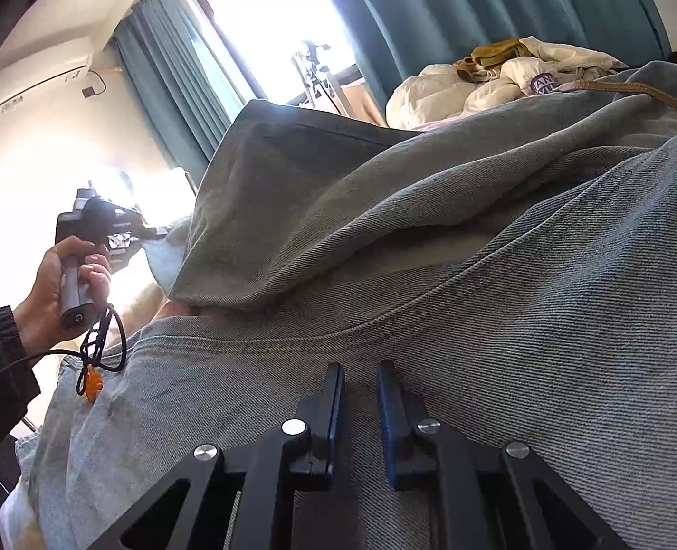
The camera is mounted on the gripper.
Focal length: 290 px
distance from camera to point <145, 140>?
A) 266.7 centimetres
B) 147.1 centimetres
B
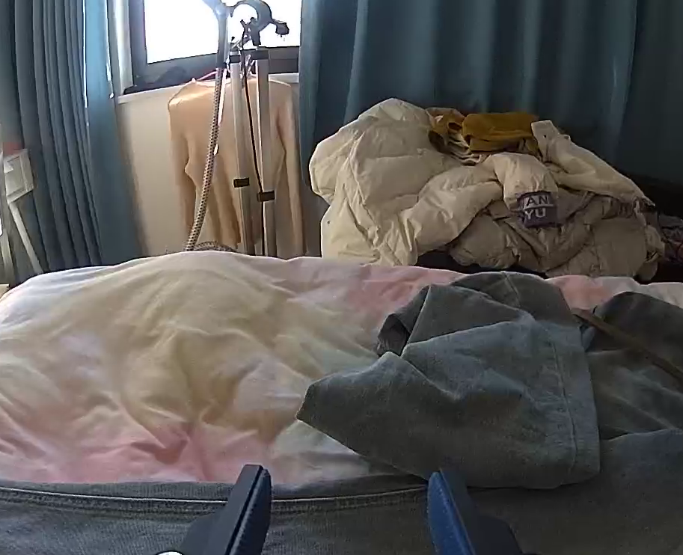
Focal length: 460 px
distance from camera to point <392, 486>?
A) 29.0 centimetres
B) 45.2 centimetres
A
